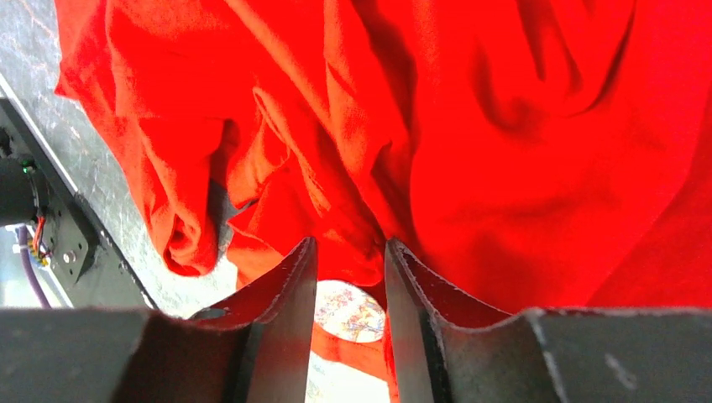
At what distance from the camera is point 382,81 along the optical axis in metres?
0.12

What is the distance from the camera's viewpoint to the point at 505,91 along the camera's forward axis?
10.9cm

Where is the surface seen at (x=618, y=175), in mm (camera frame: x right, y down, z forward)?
(73, -7, 100)

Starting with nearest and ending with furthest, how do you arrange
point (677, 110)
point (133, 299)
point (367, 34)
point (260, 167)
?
point (677, 110) → point (367, 34) → point (260, 167) → point (133, 299)

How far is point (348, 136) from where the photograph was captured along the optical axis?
0.412 feet

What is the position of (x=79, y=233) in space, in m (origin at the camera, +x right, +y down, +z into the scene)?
(-0.242, 0.027, 0.317)

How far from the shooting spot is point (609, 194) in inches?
3.97

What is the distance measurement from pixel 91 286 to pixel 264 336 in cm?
36.7

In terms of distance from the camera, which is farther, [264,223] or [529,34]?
[264,223]

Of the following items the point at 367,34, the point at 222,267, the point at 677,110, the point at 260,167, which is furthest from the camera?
the point at 222,267

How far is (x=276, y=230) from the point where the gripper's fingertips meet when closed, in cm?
4.8

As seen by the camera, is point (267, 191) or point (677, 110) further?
point (267, 191)

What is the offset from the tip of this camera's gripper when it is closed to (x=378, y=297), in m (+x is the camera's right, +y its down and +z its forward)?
(0.013, 0.027, 0.017)

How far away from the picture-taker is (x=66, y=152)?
1.064 feet

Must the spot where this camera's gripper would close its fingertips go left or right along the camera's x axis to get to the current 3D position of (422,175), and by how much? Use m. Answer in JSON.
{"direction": "right", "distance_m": 0.024}

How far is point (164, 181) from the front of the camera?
18.7 centimetres

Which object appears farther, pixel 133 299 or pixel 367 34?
pixel 133 299

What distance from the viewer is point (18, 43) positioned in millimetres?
332

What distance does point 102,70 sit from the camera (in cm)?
24.2

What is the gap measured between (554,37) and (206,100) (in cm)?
14.7

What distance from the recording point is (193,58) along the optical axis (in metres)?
0.16

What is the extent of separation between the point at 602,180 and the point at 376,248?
8.3cm

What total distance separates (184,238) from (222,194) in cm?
4.0

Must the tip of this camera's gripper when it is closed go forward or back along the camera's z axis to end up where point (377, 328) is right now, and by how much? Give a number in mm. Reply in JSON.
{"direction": "forward", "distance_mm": 23}

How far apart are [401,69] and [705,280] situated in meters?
0.12

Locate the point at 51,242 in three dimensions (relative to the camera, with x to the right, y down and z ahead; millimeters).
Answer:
(-295, 38, 350)

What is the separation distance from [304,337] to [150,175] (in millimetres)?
179
